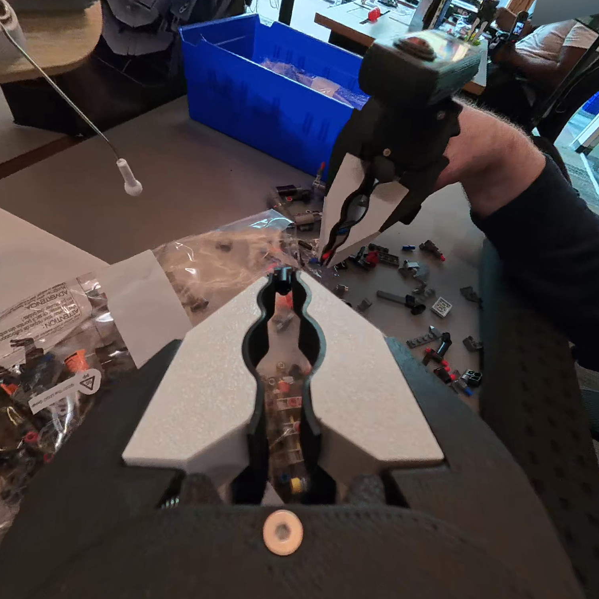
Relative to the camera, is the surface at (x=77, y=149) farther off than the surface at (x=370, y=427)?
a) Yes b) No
a
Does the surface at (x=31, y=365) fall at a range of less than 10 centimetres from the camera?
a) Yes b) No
b
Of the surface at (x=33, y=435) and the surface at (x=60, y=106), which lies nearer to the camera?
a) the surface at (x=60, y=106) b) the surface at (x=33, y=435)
b
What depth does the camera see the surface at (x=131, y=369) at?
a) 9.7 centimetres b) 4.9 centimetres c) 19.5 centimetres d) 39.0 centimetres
c
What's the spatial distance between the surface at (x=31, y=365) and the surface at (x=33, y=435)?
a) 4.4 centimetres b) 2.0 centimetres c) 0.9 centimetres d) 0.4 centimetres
a
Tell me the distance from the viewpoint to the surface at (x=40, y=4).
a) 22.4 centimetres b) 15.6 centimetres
b
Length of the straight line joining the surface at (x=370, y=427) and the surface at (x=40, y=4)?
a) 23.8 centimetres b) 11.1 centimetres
a
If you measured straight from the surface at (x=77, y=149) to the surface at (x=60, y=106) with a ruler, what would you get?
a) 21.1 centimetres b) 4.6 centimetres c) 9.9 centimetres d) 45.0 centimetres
b
